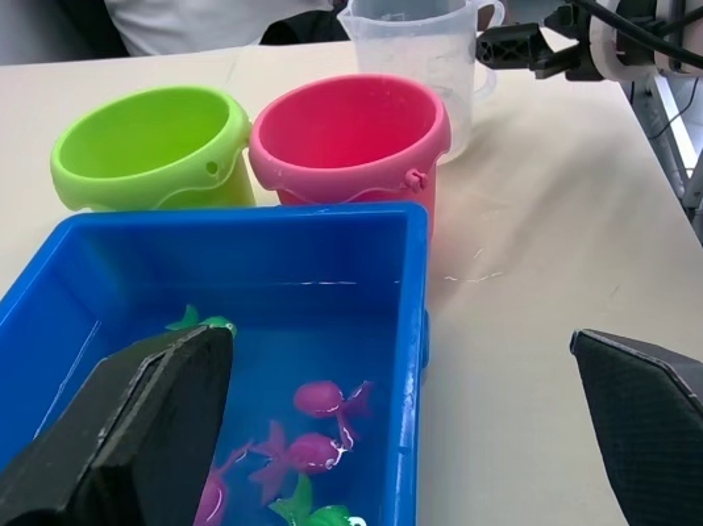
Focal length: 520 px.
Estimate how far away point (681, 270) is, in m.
0.32
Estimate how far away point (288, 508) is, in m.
0.21
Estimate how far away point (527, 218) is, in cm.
36.6
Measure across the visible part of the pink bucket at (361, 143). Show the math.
Physical size ≈ 10.8 cm
Edges: (254, 124), (438, 158)
Apparent size = √((438 − 254)² + (158 − 124)²) = 187 px
